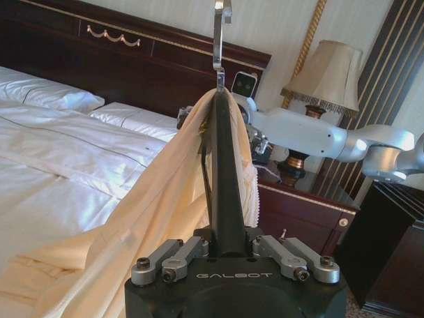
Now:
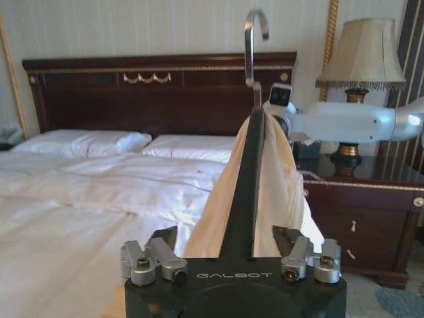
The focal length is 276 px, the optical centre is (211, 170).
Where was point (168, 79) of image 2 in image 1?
[136, 44]
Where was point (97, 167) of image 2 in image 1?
[33, 117]
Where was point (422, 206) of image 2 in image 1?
[345, 227]
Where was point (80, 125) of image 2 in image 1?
[24, 67]
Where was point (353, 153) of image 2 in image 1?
[298, 166]
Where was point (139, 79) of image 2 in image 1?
[104, 34]
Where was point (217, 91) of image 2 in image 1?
[185, 72]
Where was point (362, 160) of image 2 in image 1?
[305, 174]
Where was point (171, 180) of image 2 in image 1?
[114, 151]
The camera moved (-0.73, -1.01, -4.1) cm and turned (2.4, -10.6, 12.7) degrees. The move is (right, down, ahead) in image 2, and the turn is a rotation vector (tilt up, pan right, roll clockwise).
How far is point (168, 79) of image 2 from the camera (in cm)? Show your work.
Match in image 1: (136, 44)
Lens distortion: small
Without the rotation = (136, 44) rotated by (-2.4, 10.6, -12.7) degrees = (166, 75)
Parallax in y = 75 - 79 = -4 px, too small to triangulate
Depth by eye ≈ 186.9 cm
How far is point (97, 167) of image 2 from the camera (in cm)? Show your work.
Match in image 1: (33, 117)
Lens distortion: small
Without the rotation = (33, 117) rotated by (-2.4, 10.6, -12.7) degrees = (93, 164)
Parallax in x = 93 - 97 = -4 px, too small to triangulate
Depth by eye ≈ 123.4 cm
